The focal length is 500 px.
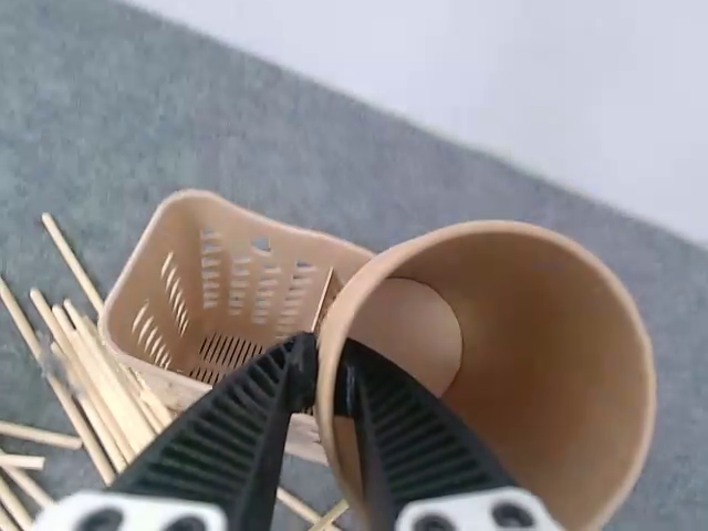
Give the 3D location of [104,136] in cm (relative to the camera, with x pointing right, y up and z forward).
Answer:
(-19.7, 9.8, 37.8)

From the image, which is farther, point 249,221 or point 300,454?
point 300,454

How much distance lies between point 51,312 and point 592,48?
411mm

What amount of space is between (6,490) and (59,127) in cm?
24.9

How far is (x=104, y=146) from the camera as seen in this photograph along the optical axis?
0.375m

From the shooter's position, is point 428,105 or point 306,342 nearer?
point 306,342

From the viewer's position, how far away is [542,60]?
38.2cm

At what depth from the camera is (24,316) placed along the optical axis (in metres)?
0.312

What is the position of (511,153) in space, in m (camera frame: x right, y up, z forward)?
(0.136, 0.106, 0.468)

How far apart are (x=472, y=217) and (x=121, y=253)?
0.921 ft

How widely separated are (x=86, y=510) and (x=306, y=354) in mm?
59

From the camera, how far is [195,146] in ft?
1.296

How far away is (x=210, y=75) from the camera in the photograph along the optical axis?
1.404 ft

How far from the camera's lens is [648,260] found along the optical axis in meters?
0.468

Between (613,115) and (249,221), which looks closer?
(249,221)

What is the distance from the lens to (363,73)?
0.438 metres

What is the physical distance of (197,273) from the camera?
0.259 meters

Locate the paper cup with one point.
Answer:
(498, 366)
